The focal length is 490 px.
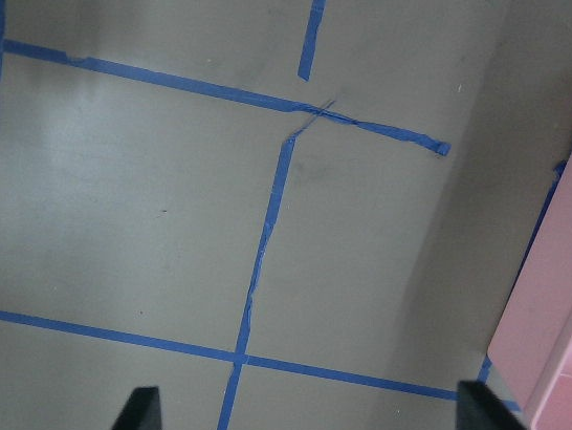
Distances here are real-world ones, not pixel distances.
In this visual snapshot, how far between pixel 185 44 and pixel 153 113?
61 millimetres

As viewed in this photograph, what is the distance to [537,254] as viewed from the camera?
0.431 metres

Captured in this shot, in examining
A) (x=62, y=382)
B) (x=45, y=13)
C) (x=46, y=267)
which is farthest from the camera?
(x=62, y=382)

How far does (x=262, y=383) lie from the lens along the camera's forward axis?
463 mm

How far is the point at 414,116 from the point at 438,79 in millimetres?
35

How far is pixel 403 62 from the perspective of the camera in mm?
400

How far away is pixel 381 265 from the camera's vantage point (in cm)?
44.1

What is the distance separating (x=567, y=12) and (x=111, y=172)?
0.394 m

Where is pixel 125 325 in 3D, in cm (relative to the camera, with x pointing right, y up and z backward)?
(-14.8, -10.2, -44.1)

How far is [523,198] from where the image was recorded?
1.423ft

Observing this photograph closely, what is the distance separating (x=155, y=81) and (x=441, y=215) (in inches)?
10.58

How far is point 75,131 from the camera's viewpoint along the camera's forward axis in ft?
1.305

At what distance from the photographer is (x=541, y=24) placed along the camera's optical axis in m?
0.399

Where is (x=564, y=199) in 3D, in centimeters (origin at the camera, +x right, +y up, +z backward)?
(23.3, 1.3, -41.6)

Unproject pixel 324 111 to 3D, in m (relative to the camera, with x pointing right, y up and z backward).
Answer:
(0.032, 0.086, -0.406)

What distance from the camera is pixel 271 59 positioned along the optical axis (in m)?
0.393

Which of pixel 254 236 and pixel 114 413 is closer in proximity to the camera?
pixel 254 236

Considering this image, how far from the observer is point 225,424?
0.471 meters

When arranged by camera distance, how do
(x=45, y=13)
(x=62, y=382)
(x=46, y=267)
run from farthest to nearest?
(x=62, y=382) > (x=46, y=267) > (x=45, y=13)

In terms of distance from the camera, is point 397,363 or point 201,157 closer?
point 201,157

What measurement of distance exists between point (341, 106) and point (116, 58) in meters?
0.185

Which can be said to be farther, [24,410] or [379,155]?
[24,410]

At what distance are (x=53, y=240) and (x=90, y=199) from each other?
0.166ft
